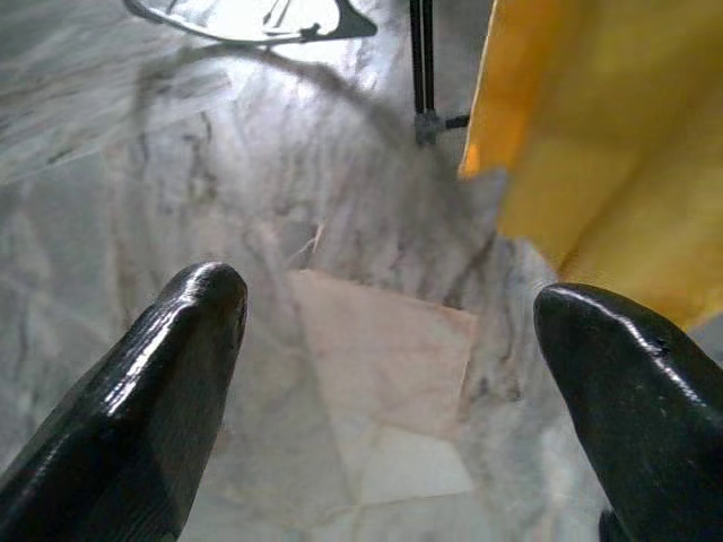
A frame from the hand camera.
Query: how far between point (x=342, y=115) and point (x=462, y=387)
(in meters) No need to be exact. Number only.
Result: 0.57
Query: how far between point (x=519, y=472) and point (x=229, y=507)
(in meters) No need to be exact. Number only.
Result: 0.41
Query: how far between point (x=245, y=204) and point (x=110, y=277)
(in meters) No need to be exact. Number only.
Result: 0.28
Query: Range to point (x=462, y=387) in meters? No need to be exact. Number only.
Result: 0.67
Query: Give me the depth of point (x=245, y=204). (in meters) No need to be exact. Number only.
Result: 0.84
Query: How far back from the lens is point (x=519, y=472) in meters? No need to be exact. Number only.
Result: 0.62
